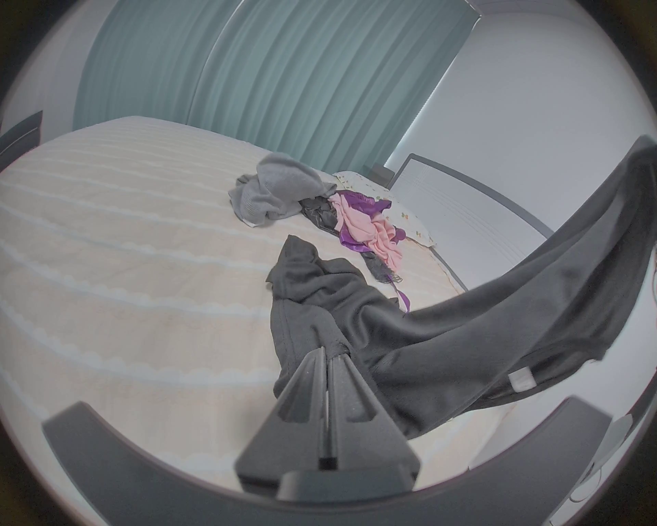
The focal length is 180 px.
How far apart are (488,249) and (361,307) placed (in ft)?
2.513

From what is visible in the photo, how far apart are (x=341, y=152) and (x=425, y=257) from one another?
46.79 inches

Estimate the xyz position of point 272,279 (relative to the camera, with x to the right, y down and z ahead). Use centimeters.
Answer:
(-7.1, 2.1, 22.2)

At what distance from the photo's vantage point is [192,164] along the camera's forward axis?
387 mm

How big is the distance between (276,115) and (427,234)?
4.447 ft

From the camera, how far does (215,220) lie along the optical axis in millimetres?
280

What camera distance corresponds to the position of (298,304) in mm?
206

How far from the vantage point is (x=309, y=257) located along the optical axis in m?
0.259

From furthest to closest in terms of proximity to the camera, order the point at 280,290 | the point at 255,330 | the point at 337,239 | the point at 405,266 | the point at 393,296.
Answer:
the point at 405,266 → the point at 337,239 → the point at 393,296 → the point at 280,290 → the point at 255,330

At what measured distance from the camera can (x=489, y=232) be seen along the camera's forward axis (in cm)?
60.8

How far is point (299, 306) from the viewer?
201 mm

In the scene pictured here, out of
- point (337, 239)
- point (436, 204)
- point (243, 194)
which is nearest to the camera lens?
point (243, 194)

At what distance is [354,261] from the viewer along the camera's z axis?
0.414m

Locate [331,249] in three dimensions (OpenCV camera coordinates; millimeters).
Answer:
(8, -32, 403)

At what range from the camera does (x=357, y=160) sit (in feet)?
4.888

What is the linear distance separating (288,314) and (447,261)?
0.865 metres

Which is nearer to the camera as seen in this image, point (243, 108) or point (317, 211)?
point (317, 211)

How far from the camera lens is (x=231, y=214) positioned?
1.032ft

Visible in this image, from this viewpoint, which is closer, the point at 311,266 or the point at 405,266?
the point at 311,266

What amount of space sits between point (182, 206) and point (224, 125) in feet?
4.418

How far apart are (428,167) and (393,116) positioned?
2.252ft

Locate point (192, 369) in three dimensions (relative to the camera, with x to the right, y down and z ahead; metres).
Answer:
(-0.124, 0.098, 0.122)

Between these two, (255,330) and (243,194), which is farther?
(243,194)
